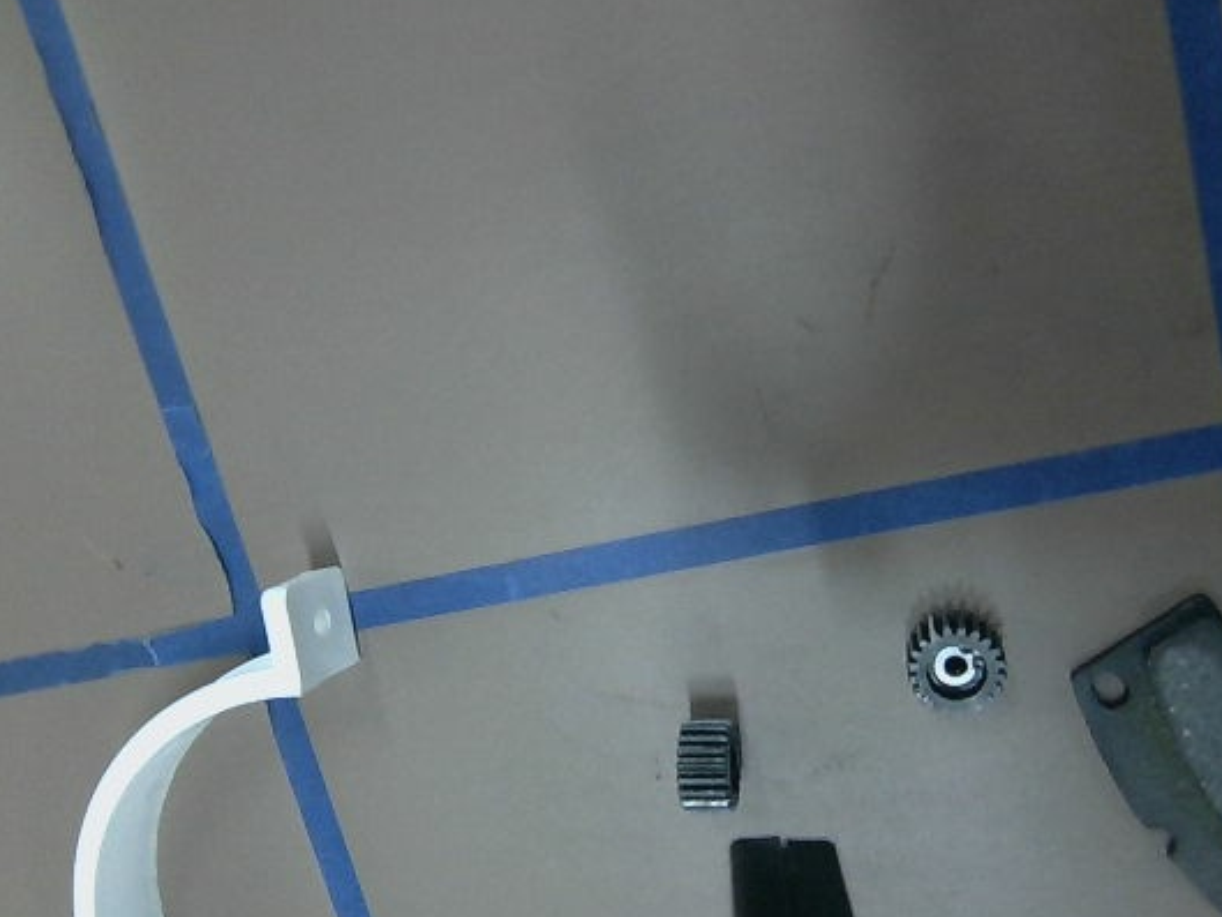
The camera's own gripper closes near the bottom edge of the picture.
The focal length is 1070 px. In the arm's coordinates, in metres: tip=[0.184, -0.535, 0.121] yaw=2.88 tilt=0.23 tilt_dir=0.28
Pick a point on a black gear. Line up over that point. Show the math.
Black gear: pixel (957, 657)
Where the gripper would land: (834, 661)
Error right in the image ≈ 0.029 m
Error up in the image ≈ 0.003 m
Image right, in the arm's axes = (cos(yaw), sin(yaw)) = (cos(2.88), sin(2.88)) = (-0.966, 0.259)
Image up, in the arm's axes = (-sin(yaw), cos(yaw)) = (-0.259, -0.966)
Move = error right × image right + error up × image up = 0.029 × (-0.966, 0.259) + 0.003 × (-0.259, -0.966) = (-0.029, 0.005) m
Goal = tip + move = (0.184, -0.535) + (-0.029, 0.005) = (0.155, -0.530) m
Length of the move = √((-0.029)² + 0.005²) = 0.029 m
Lined up already (within 0.02 m)? 0.029 ≥ 0.02, so no
